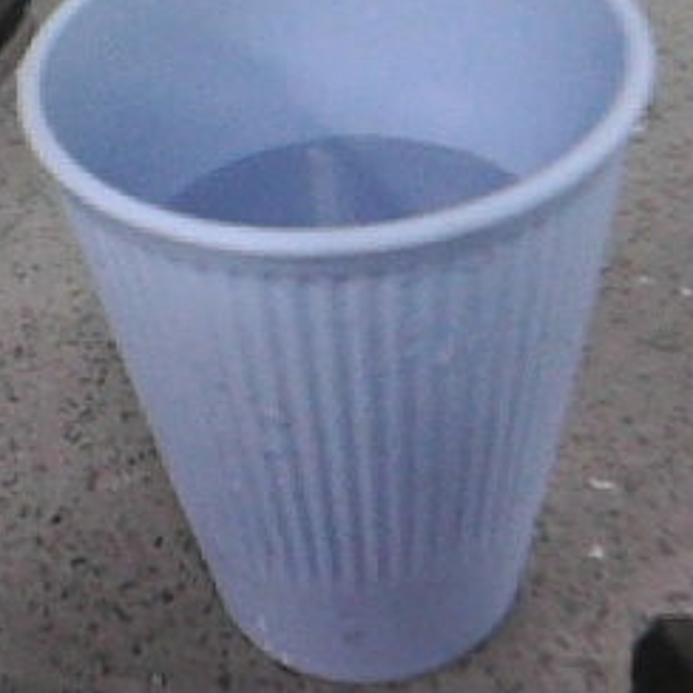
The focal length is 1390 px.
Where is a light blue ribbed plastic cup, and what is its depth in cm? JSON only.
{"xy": [353, 370], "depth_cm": 17.2}
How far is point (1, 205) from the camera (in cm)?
34.4
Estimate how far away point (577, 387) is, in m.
0.282
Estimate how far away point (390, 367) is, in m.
0.172
